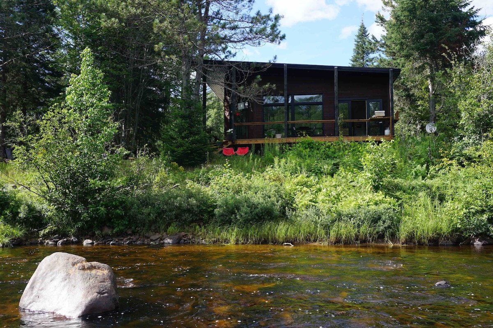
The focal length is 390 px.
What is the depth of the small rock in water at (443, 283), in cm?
646.1
